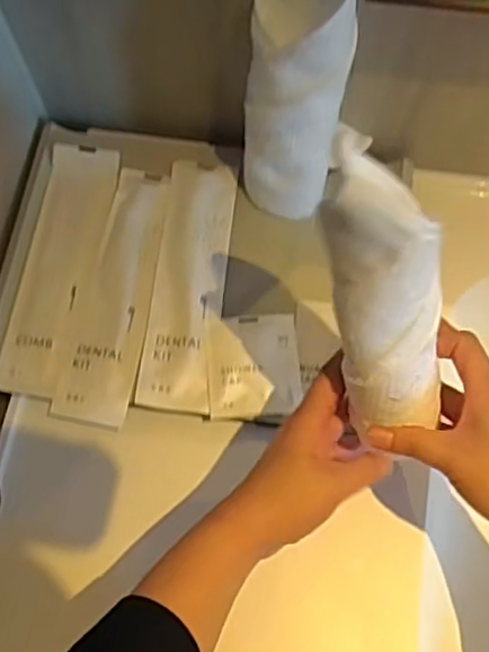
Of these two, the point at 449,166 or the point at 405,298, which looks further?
the point at 449,166

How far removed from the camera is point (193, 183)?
24.66 inches

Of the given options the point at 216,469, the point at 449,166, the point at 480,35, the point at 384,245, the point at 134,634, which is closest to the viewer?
the point at 384,245

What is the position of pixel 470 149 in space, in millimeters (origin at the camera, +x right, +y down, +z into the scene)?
(188, -146, 604)

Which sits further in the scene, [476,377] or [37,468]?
[37,468]

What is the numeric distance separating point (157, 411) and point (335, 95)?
0.868 ft

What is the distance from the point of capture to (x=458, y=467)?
0.41 m

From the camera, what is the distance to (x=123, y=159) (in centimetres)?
63.6

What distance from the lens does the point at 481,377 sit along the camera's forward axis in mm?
420

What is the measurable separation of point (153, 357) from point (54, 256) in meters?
0.13

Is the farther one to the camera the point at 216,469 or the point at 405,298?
the point at 216,469

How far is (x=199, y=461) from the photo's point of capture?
564 mm

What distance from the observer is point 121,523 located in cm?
55.1

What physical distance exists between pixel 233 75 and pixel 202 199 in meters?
0.10

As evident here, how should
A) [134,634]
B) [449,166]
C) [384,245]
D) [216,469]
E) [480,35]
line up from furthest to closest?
[449,166] > [216,469] > [480,35] > [134,634] > [384,245]

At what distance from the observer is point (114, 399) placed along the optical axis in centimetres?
55.5

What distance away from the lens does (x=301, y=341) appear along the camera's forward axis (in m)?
0.57

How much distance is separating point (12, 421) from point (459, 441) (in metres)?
0.35

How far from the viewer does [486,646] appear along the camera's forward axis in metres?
0.68

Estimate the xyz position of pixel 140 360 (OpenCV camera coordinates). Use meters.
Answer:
(-0.082, 0.027, 0.565)

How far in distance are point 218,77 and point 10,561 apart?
16.19 inches

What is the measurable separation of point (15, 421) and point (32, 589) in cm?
13.1

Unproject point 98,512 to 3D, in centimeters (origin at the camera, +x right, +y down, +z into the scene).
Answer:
(-11.3, 14.5, 55.3)
